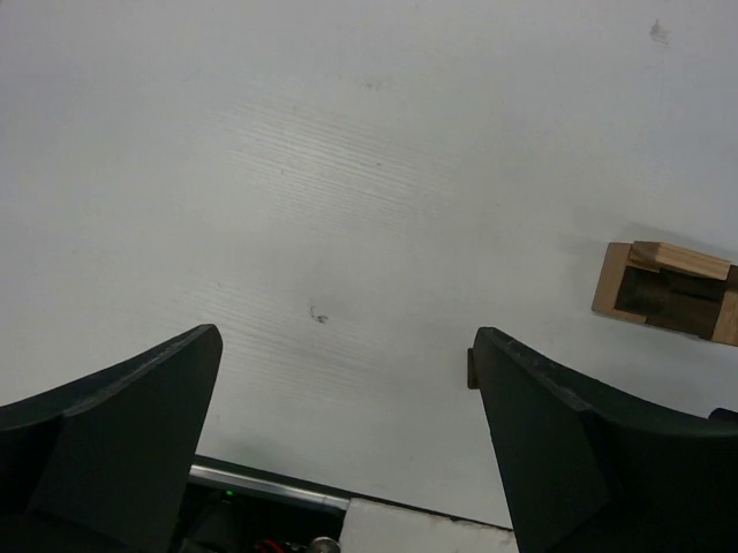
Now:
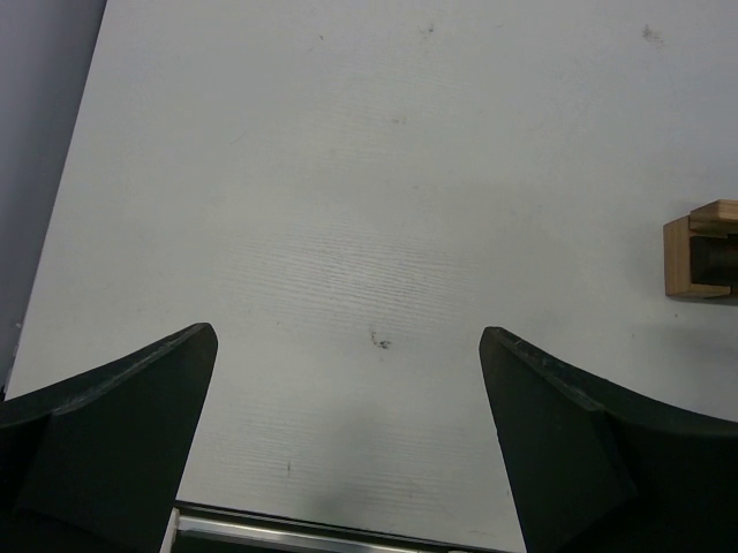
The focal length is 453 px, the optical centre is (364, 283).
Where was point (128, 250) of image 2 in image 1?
[62, 182]
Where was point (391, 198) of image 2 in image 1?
[351, 171]
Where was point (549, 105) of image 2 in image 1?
[534, 95]
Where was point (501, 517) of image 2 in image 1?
[400, 476]
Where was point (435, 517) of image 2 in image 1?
[344, 471]
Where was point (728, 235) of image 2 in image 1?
[659, 271]
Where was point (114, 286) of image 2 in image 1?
[46, 219]
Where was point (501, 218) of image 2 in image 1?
[457, 210]
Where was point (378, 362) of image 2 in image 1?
[313, 333]
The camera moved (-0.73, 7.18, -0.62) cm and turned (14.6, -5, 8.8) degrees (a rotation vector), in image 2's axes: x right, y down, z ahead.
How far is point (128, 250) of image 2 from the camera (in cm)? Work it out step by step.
Same point in image 1: (62, 182)
Lens distortion: small
Without the rotation = (62, 182) rotated by (-14.6, 5, -8.8) degrees = (116, 342)
Parallax in y = 342 - 250 = 92 px
Pixels from centre = 342 - 283 = 59 px
Depth = (focal length * move down - pixels from centre * move ahead) / parallax = (453 * 7.18 - 59 * (-0.62)) / 92 = (3252.54 - (-36.58)) / 92 = 3289.12 / 92 = 35.8 cm
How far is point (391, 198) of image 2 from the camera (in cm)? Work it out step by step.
Same point in image 1: (351, 171)
Lens distortion: small
Without the rotation = (351, 171) rotated by (-14.6, 5, -8.8) degrees = (383, 288)
Parallax in y = 288 - 198 = 90 px
Pixels from centre = 288 - 283 = 5 px
Depth = (focal length * move down - pixels from centre * move ahead) / parallax = (453 * 7.18 - 5 * (-0.62)) / 90 = (3252.54 - (-3.1)) / 90 = 3255.64 / 90 = 36.2 cm
